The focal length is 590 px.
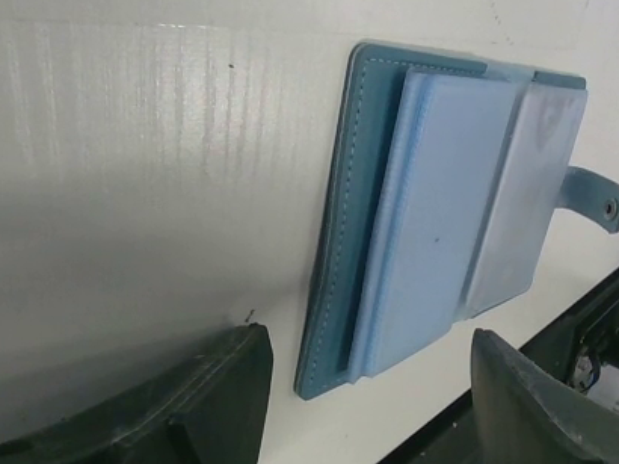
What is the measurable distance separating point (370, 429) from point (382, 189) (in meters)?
0.109

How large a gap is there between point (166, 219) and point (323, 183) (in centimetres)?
4.6

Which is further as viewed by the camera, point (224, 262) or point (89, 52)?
point (224, 262)

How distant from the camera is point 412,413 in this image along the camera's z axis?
249mm

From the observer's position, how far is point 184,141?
0.119 metres

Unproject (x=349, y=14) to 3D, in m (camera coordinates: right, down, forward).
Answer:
(0.009, -0.050, 0.138)

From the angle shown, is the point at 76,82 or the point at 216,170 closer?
the point at 76,82

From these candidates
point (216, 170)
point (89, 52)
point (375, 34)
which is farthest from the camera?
point (375, 34)

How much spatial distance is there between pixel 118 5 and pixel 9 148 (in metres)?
0.028

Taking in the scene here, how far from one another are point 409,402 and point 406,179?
119 millimetres

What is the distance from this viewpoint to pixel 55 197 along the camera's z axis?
0.104 m

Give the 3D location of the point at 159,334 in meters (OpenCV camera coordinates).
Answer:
(-0.032, 0.022, 0.131)

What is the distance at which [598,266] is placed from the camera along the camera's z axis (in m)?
0.407

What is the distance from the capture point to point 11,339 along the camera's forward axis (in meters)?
0.108

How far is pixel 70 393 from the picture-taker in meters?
0.120

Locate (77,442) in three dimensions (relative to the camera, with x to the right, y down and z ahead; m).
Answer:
(-0.030, 0.027, 0.078)

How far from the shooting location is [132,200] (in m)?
0.115

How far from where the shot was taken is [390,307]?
178 mm

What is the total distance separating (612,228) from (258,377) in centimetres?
18.8

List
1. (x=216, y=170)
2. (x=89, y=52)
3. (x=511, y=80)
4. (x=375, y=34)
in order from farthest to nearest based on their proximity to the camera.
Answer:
(x=511, y=80)
(x=375, y=34)
(x=216, y=170)
(x=89, y=52)

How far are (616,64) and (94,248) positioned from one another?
267 mm

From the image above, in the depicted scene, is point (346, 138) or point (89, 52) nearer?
point (89, 52)

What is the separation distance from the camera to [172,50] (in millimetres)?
110
